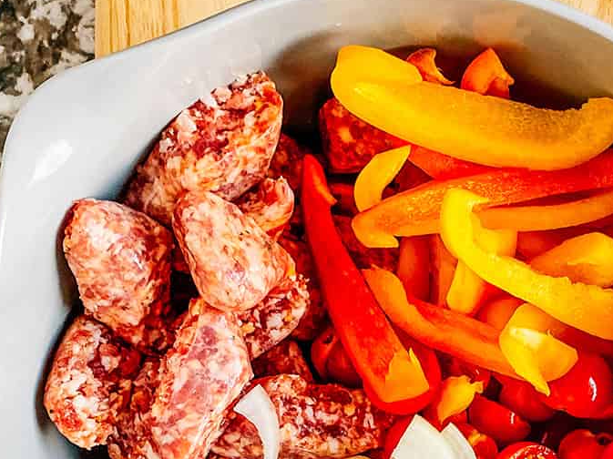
The z-distance from the camera to the sliced bell pepper located at <502, 191> is 18 in.
The yellow bell pepper slice located at <471, 117> sits 18 in from the camera.
The distance between the lens and the spot at <283, 421> is 18 in.
